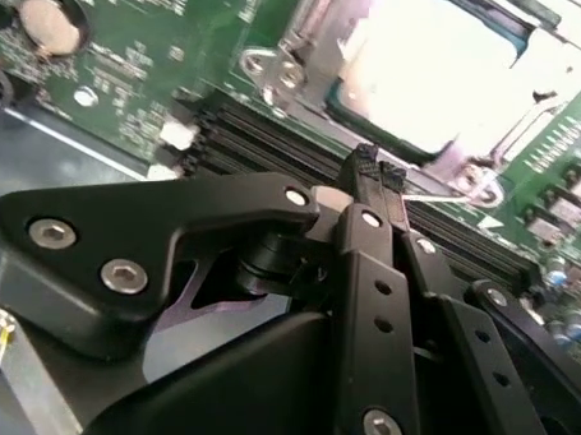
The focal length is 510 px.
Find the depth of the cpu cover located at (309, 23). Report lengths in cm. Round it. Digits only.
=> 15
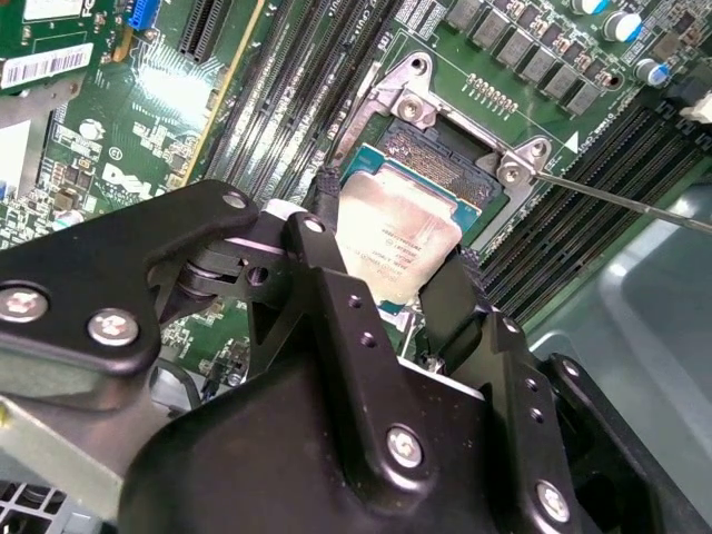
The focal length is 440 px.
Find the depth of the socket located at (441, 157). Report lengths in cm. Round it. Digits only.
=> 17
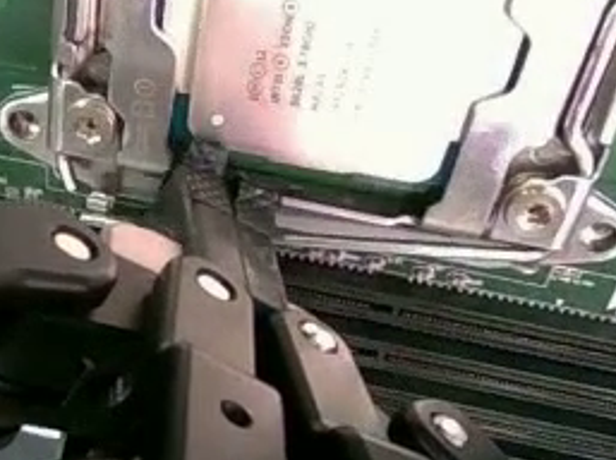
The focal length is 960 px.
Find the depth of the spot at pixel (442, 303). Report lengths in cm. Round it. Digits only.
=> 17
